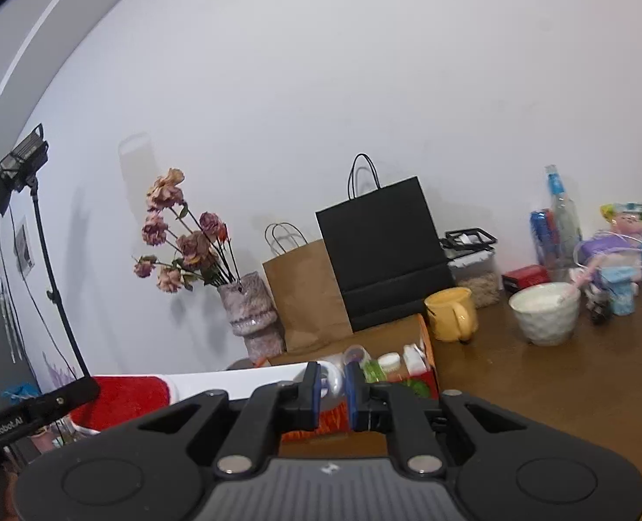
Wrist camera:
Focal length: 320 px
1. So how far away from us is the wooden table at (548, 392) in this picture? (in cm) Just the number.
29.3
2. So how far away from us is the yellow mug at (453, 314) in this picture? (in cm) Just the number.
54.6
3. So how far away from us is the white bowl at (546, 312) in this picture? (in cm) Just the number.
36.8
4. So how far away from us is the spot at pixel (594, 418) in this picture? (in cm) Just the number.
21.0
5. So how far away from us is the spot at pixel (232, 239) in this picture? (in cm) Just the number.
94.8
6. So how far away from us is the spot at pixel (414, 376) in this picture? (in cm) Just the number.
35.5
